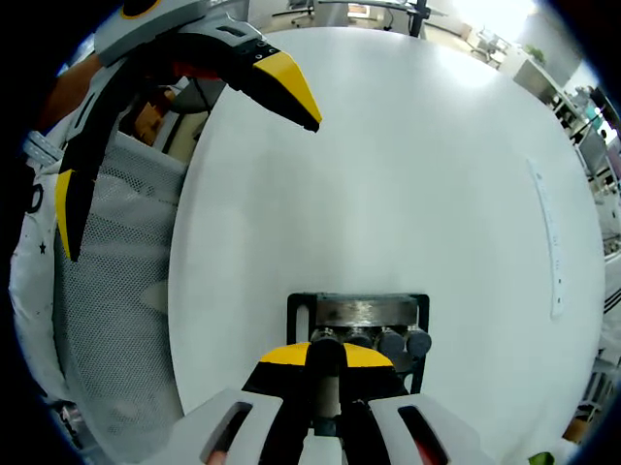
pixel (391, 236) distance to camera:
19.6 centimeters
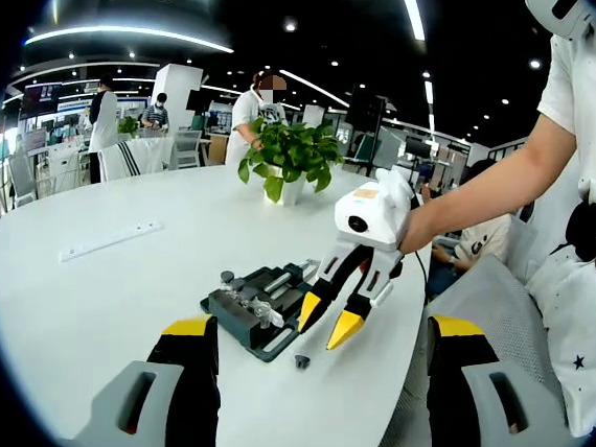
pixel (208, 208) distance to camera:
62.7 centimeters
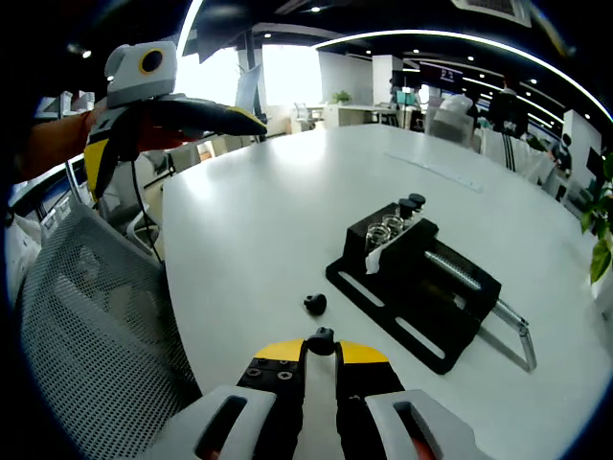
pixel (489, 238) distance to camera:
22.9 centimeters
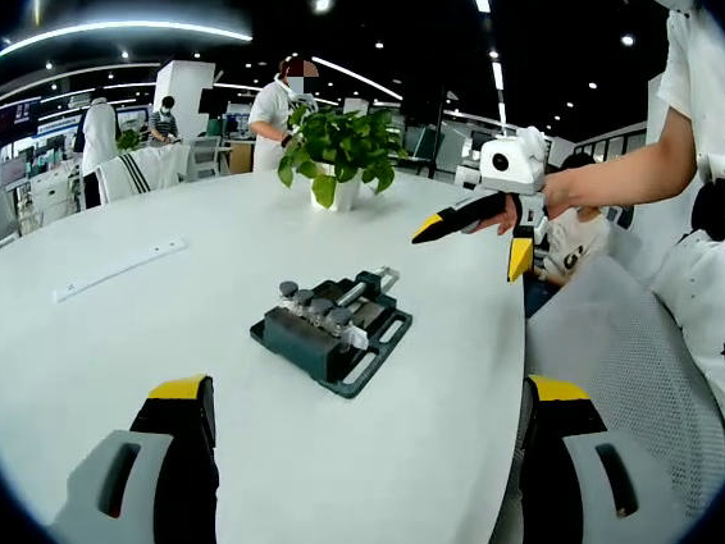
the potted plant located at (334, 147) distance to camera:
62.9 centimeters
